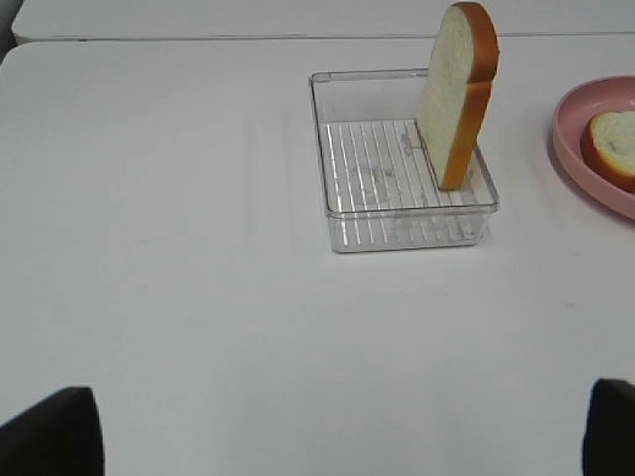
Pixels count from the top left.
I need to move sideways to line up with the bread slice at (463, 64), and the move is 0.097 meters right.
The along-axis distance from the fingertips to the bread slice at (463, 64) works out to 0.384 meters.
